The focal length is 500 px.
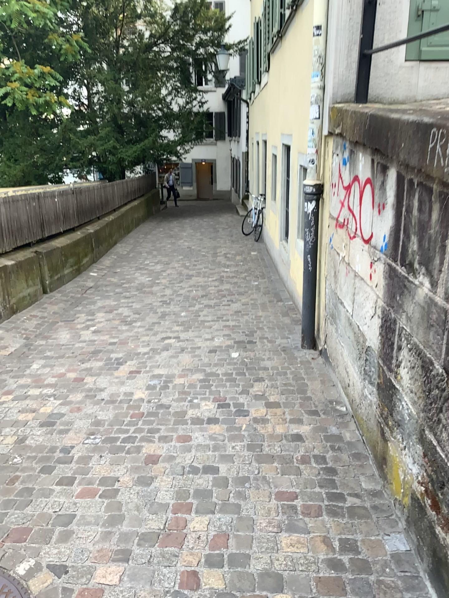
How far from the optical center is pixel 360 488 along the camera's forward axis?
2.37 meters

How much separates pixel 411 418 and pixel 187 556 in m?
1.03

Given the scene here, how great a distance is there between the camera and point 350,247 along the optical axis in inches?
125

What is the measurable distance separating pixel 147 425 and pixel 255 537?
45.9 inches

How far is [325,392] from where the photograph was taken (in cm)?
339

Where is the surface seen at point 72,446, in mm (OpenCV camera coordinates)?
(-858, 874, 2830)

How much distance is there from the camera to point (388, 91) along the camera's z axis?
135 inches

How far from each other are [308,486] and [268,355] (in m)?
1.73

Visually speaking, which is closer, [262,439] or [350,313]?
[262,439]

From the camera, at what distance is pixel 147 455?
2.71m

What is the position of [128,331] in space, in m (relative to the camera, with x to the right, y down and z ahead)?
(-0.92, 0.38, 4.84)

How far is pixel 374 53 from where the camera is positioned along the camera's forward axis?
11.1ft

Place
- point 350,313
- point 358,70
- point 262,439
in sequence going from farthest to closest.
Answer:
point 358,70
point 350,313
point 262,439

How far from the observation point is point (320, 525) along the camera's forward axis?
213cm

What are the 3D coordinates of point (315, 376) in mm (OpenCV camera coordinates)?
(679, 617, 3672)

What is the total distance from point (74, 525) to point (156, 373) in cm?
170

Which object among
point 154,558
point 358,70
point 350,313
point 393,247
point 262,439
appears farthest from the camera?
point 358,70

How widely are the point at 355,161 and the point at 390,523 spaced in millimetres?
2004

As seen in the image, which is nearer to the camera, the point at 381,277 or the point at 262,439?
the point at 381,277

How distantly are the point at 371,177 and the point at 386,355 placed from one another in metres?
0.90

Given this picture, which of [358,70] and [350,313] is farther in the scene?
[358,70]

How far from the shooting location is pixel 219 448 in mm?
2762

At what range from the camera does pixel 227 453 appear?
8.89 ft
